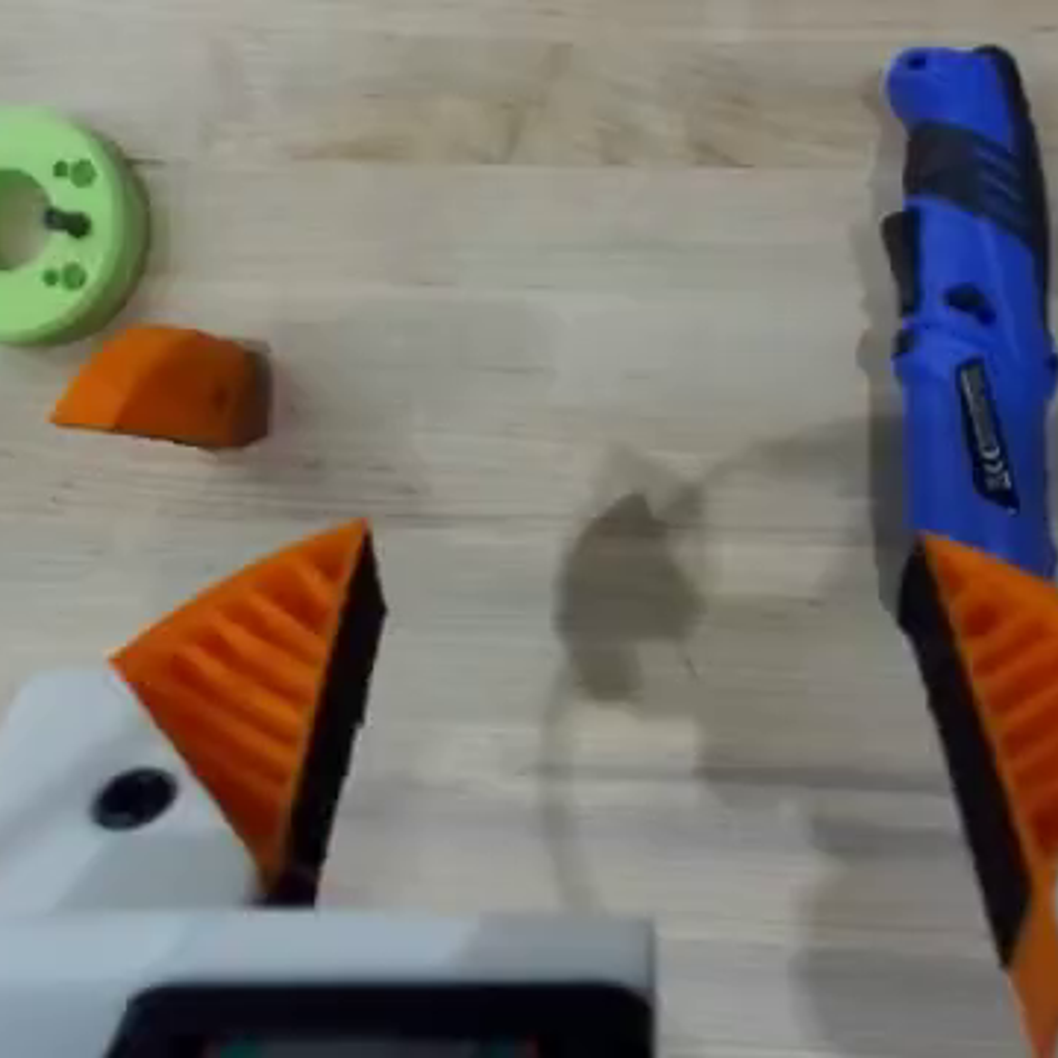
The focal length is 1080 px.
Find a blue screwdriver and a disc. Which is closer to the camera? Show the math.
Blue screwdriver: pixel (974, 295), depth ≈ 35.2 cm
Disc: pixel (22, 218), depth ≈ 41.3 cm
Depths: 35.2 < 41.3
Closer to the camera: blue screwdriver
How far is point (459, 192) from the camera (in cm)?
40.4
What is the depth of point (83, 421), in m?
0.324
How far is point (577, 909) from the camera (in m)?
0.399
